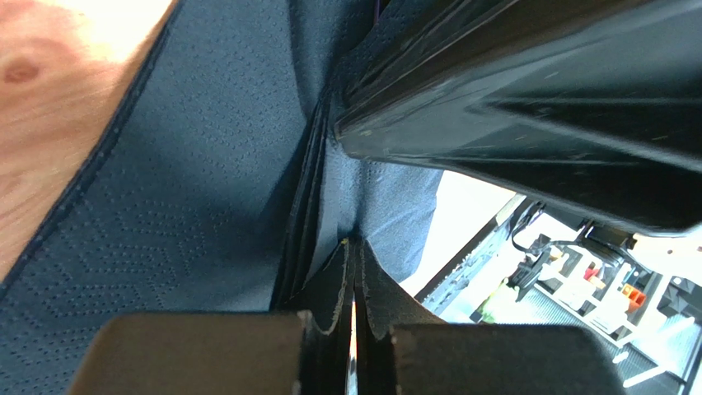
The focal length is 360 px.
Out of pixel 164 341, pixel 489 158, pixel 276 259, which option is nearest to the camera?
pixel 164 341

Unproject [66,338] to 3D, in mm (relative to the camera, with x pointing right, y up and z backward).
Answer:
(-63, -30, -77)

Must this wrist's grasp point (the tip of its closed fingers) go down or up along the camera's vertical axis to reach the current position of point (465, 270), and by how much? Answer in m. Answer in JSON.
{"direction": "down", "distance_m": 0.064}

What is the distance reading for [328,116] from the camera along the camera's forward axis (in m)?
0.09

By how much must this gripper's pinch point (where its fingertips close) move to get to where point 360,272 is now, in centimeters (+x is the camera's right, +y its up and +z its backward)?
(0.2, -0.3, 4.6)

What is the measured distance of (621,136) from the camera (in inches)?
2.46

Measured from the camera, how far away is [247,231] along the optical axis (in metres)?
0.10

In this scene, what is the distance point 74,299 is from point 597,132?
0.11m

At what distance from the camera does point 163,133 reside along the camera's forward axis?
0.07 metres

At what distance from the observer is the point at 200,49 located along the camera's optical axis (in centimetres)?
6.4

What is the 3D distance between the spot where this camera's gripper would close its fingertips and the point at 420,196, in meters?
0.04

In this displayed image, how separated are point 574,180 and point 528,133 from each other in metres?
0.02

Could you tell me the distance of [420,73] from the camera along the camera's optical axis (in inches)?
2.71

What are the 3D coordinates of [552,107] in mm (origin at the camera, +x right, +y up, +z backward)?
(37, 18, -66)

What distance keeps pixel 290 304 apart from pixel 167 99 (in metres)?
0.05

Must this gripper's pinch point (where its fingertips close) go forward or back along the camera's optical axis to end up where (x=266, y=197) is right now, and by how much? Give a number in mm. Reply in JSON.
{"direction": "back", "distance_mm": 52}

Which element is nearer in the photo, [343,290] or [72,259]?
[72,259]

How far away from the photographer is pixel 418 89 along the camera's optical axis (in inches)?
2.69

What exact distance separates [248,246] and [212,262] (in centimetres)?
1.1

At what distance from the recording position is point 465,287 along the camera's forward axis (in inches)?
18.86

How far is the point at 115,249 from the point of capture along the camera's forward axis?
73mm

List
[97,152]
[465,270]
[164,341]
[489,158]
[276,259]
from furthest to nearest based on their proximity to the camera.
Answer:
[465,270], [276,259], [489,158], [97,152], [164,341]

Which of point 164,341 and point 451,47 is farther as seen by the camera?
point 451,47

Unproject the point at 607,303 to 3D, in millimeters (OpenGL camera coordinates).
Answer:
(2623, -1071, -3679)

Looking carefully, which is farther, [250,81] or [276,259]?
[276,259]

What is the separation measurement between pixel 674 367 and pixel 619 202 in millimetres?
4890

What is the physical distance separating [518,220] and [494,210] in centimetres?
11.7
